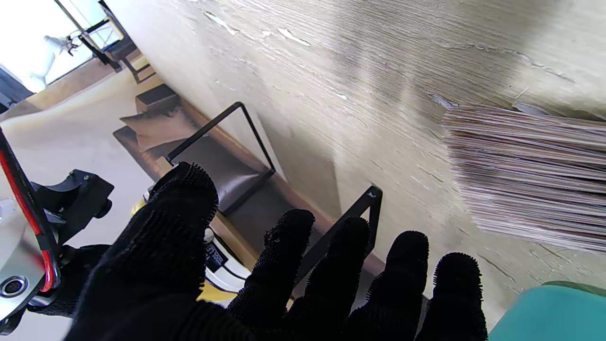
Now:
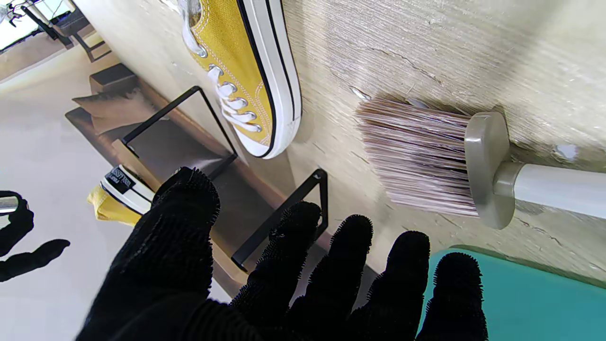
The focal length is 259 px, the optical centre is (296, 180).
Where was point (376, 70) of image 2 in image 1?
[473, 72]
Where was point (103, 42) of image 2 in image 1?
[148, 65]
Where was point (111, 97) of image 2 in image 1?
[154, 116]
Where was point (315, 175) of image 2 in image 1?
[369, 193]
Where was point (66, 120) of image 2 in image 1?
[114, 138]
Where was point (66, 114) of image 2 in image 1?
[114, 133]
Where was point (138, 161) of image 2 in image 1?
hidden
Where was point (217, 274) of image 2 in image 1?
hidden
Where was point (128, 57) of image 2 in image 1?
[171, 77]
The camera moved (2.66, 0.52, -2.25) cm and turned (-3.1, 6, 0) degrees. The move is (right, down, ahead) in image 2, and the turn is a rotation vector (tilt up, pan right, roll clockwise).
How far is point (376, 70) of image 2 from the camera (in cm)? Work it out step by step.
Match in image 1: (473, 72)
Lens distortion: small
With the camera's turn undone = (473, 72) rotated by (3.1, -6, 0) degrees = (439, 63)
Disparity in x = 439 - 376 = 63 px
Pixels from centre = 439 - 296 = 143 px
Depth = (focal length × move right - pixels from centre × move ahead) / disparity = (259 × 2.66 - 143 × (-2.25)) / 63 = (688.94 - (-321.75)) / 63 = 1010.69 / 63 = 16.0 cm
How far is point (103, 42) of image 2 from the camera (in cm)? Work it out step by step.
Match in image 1: (148, 65)
Lens distortion: small
With the camera's turn undone = (148, 65) rotated by (3.1, -6, 0) degrees = (105, 39)
Disparity in y = 39 - 42 = -3 px, too small to triangulate
Depth ≈ 81.3 cm
